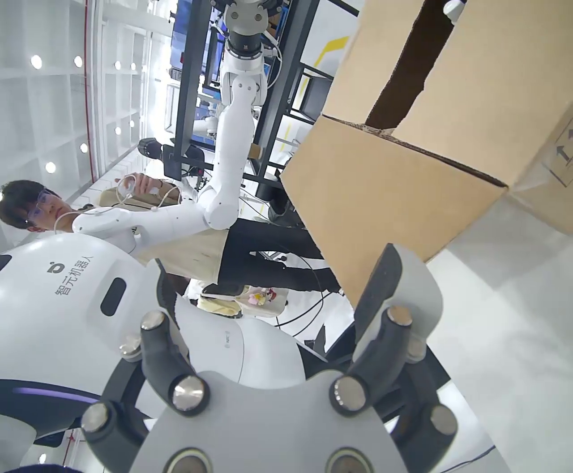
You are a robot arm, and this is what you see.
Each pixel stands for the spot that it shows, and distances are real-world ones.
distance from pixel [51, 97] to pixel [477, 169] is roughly 208 inches
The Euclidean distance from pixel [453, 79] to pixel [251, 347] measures 19 inches.
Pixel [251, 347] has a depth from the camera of 17 inches.
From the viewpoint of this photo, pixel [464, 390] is 10 inches away.
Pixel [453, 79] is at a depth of 6 inches.
